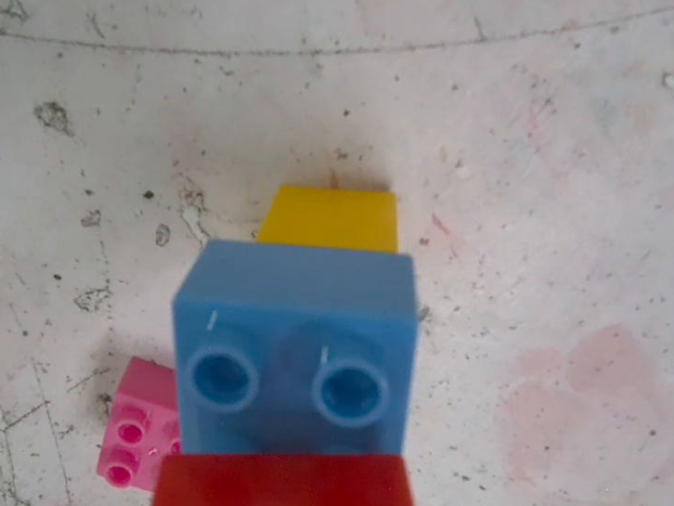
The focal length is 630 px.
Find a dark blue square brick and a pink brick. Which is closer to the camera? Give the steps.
Dark blue square brick: pixel (296, 323), depth ≈ 8.0 cm
Pink brick: pixel (141, 439), depth ≈ 18.3 cm
Depths: 8.0 < 18.3
Closer to the camera: dark blue square brick
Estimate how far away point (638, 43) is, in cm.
14.9
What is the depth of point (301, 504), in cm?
7.3
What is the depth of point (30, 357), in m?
0.201
